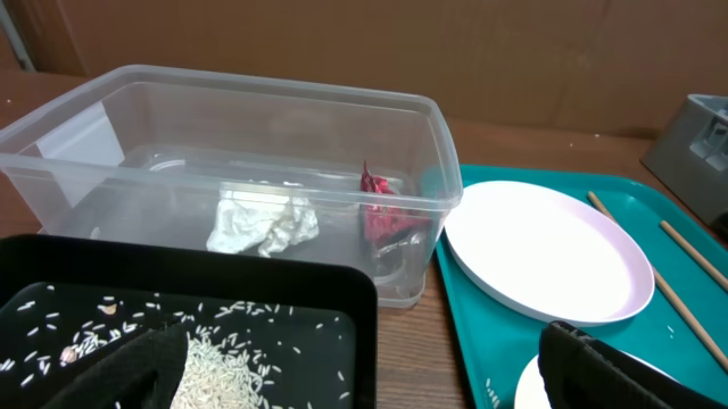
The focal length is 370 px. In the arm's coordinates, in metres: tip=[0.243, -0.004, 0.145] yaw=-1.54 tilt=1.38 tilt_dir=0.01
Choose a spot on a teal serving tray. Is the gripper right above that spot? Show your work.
Teal serving tray: at (498, 333)
Going straight down, the gripper lands: below the image
Gap right in the image ≈ 0.121 m
Gap up in the image ≈ 0.111 m
Image right, in the arm's axes = (cos(yaw), sin(yaw)) = (cos(-1.54), sin(-1.54)) = (0.031, -1.000)
Image up, in the arm's axes = (-sin(yaw), cos(yaw)) = (1.000, 0.031)
Move = gap right · image right + gap up · image up = 0.121 · (0.031, -1.000) + 0.111 · (1.000, 0.031) = (0.115, -0.118) m
New position = tip + move = (0.243, -0.004) + (0.115, -0.118) = (0.358, -0.122) m
Length of the move = √(0.115² + (-0.118)²) = 0.165 m
Lined up (within 0.02 m)? 0.165 ≥ 0.02, so no
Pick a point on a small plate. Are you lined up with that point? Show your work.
Small plate: at (544, 253)
Going straight down, the gripper lands: below the image
Gap right in the image ≈ 0.189 m
Gap up in the image ≈ 0.200 m
Image right, in the arm's axes = (cos(yaw), sin(yaw)) = (cos(-1.54), sin(-1.54)) = (0.031, -1.000)
Image up, in the arm's axes = (-sin(yaw), cos(yaw)) = (1.000, 0.031)
Move = gap right · image right + gap up · image up = 0.189 · (0.031, -1.000) + 0.200 · (1.000, 0.031) = (0.206, -0.183) m
New position = tip + move = (0.243, -0.004) + (0.206, -0.183) = (0.449, -0.187) m
Length of the move = √(0.206² + (-0.183)²) = 0.276 m
Lined up (within 0.02 m)? 0.276 ≥ 0.02, so no
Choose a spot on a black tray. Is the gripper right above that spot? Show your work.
Black tray: at (92, 268)
Going straight down, the gripper lands: below the image
Gap right in the image ≈ -0.184 m
Gap up in the image ≈ 0.128 m
Image right, in the arm's axes = (cos(yaw), sin(yaw)) = (cos(-1.54), sin(-1.54)) = (0.031, -1.000)
Image up, in the arm's axes = (-sin(yaw), cos(yaw)) = (1.000, 0.031)
Move = gap right · image right + gap up · image up = -0.184 · (0.031, -1.000) + 0.128 · (1.000, 0.031) = (0.122, 0.188) m
New position = tip + move = (0.243, -0.004) + (0.122, 0.188) = (0.365, 0.184) m
Length of the move = √(0.122² + 0.188²) = 0.224 m
Lined up (within 0.02 m)? 0.224 ≥ 0.02, so no
